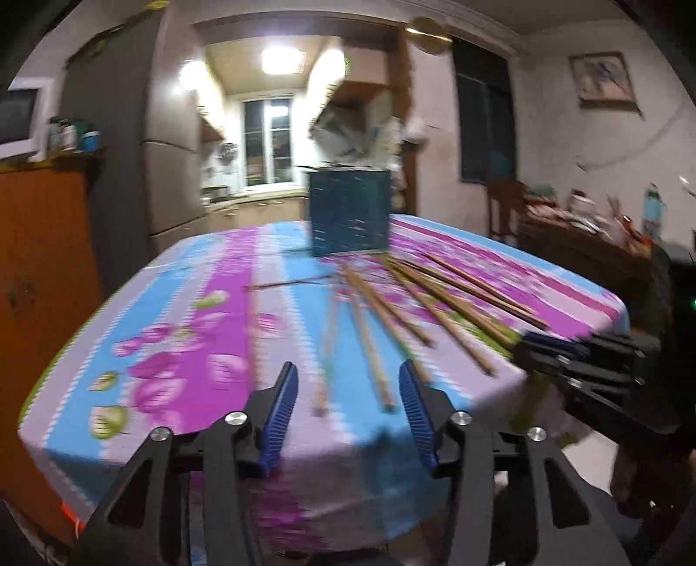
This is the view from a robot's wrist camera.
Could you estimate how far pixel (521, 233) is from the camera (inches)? 42 inches
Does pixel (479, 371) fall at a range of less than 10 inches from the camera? yes
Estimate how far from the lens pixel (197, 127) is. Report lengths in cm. 104 centimetres
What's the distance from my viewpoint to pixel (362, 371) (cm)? 18 centimetres
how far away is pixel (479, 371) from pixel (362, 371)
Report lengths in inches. 3 inches
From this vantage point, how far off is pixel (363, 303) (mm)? 274 millimetres
